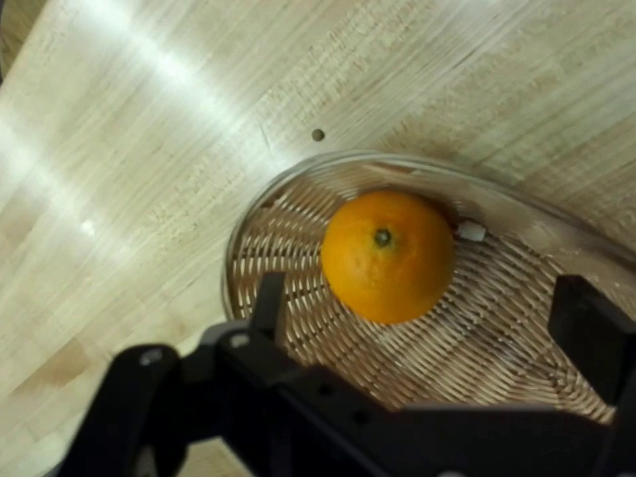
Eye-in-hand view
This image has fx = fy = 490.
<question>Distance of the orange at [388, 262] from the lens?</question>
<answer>191 millimeters</answer>
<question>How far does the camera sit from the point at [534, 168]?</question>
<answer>206 millimeters</answer>
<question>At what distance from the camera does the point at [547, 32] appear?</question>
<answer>188 millimeters</answer>
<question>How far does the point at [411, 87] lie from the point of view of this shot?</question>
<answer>216 millimeters</answer>
